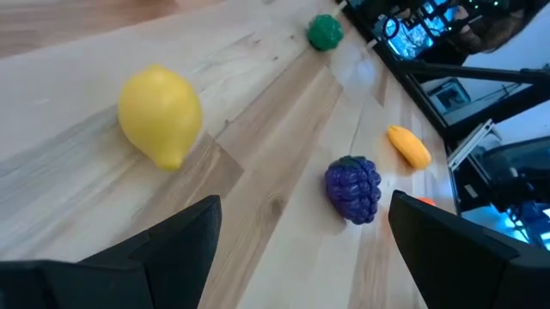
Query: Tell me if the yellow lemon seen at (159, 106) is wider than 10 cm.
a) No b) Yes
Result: a) No
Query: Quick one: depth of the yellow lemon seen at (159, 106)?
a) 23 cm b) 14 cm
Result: b) 14 cm
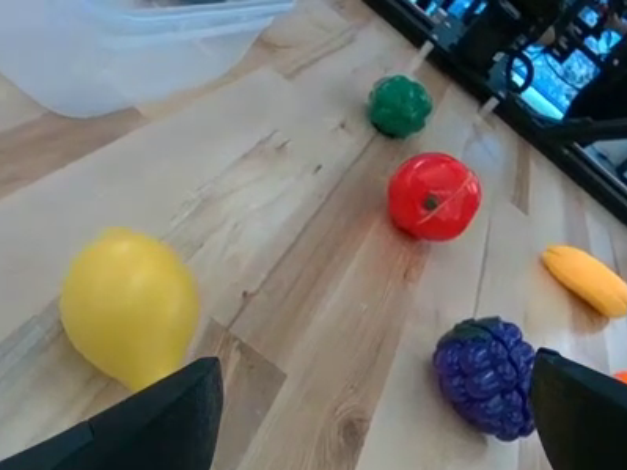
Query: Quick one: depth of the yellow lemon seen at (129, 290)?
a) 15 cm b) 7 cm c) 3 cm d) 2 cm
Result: a) 15 cm
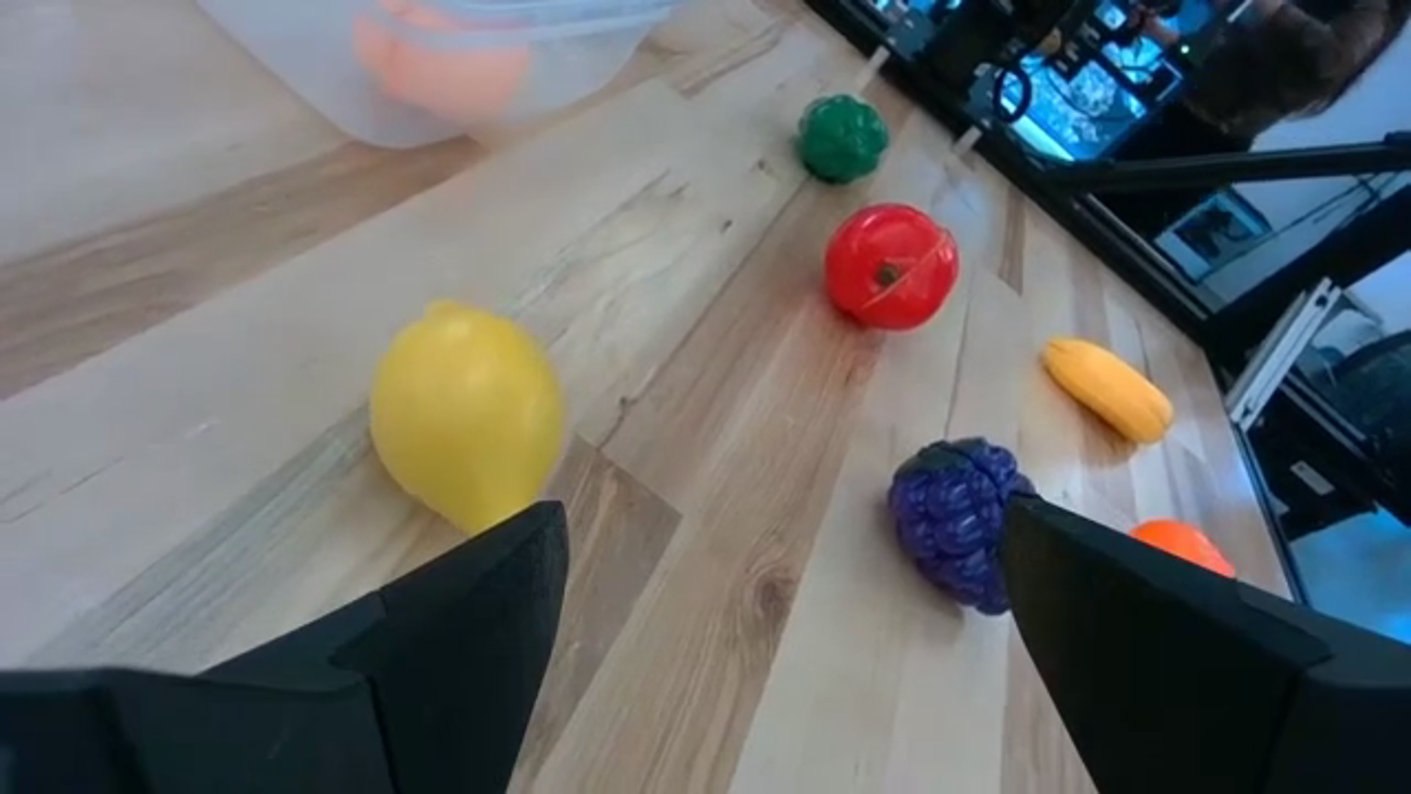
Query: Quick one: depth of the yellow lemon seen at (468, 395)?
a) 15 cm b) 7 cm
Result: a) 15 cm
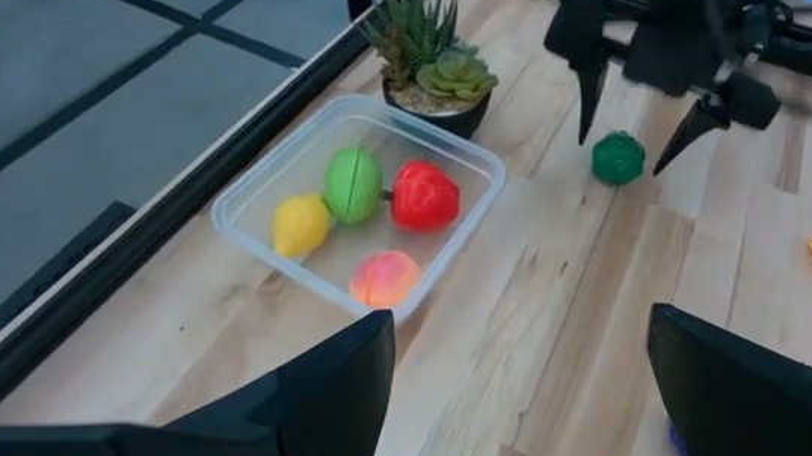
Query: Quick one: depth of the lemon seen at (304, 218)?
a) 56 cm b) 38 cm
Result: b) 38 cm
